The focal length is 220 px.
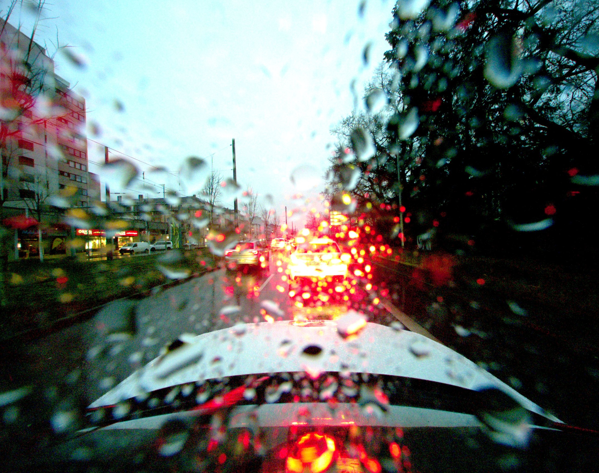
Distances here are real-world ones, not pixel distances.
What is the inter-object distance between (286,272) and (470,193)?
21.0ft

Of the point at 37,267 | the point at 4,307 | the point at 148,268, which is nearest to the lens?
the point at 4,307

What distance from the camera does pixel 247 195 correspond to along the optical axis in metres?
24.6

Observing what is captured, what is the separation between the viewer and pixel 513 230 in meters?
6.30

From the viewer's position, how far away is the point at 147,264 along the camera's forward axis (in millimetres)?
13556

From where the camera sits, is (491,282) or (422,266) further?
(422,266)

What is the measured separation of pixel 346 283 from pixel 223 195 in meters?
11.1

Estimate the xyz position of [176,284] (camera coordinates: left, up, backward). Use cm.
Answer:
(428, -164, -756)

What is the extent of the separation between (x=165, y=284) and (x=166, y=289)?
0.32 m

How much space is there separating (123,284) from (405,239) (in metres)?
13.9

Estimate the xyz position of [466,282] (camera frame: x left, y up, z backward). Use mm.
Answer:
(-4638, -1339, -6404)

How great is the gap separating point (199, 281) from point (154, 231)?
61.2 m

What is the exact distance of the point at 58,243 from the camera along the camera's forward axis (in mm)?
33338

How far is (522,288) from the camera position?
4.77m

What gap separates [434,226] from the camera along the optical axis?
12993 mm

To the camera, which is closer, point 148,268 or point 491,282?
point 491,282

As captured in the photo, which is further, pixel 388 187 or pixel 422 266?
pixel 388 187

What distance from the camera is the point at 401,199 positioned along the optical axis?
12290mm

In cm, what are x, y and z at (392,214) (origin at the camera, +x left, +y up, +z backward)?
(-581, 134, -1464)

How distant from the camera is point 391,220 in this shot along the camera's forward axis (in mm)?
16134

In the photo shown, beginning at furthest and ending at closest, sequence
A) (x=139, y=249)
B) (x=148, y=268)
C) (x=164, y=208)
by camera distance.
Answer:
(x=139, y=249), (x=164, y=208), (x=148, y=268)

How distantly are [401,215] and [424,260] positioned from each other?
572cm

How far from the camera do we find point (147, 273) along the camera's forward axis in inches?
387
